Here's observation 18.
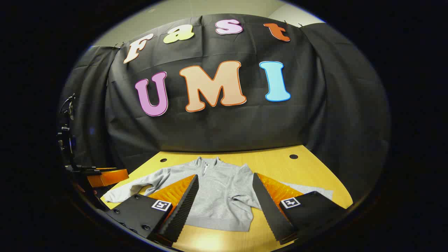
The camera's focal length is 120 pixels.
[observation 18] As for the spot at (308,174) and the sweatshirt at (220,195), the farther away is the spot at (308,174).
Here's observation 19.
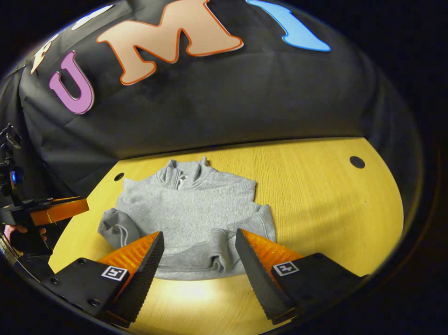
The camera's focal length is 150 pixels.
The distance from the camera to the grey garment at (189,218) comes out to 278 mm.
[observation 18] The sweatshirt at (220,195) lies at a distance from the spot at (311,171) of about 474 mm.
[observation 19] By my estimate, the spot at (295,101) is 371 mm from the camera.
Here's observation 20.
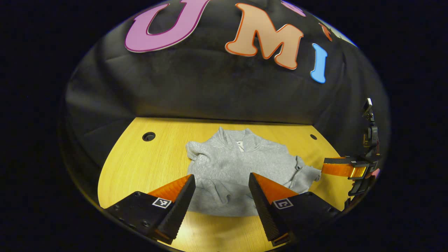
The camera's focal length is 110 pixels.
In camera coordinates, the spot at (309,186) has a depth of 202 mm.
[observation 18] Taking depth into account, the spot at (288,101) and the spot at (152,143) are 1052 mm apart.
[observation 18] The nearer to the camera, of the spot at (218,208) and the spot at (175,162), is the spot at (218,208).
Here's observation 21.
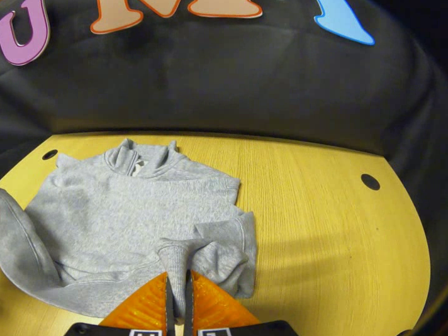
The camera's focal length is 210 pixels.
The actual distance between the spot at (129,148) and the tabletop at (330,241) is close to 449 mm.
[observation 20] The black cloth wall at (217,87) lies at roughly 353 mm from the camera.
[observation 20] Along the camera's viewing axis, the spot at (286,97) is 407 mm out.
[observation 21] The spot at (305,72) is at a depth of 388 mm.
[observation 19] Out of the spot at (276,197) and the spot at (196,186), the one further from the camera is the spot at (196,186).
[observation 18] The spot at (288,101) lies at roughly 658 mm from the camera.
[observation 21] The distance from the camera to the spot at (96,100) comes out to 420 mm.
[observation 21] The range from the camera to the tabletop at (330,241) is 252 mm.
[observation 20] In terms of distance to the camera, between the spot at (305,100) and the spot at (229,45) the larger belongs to the spot at (305,100).
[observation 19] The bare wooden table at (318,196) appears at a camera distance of 269 mm.
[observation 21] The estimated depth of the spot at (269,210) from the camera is 300 mm.
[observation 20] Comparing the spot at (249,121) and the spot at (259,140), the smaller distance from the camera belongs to the spot at (259,140).
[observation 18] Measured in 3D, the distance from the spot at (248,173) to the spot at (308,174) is 321 mm.
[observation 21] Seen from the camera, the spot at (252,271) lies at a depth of 205 mm.
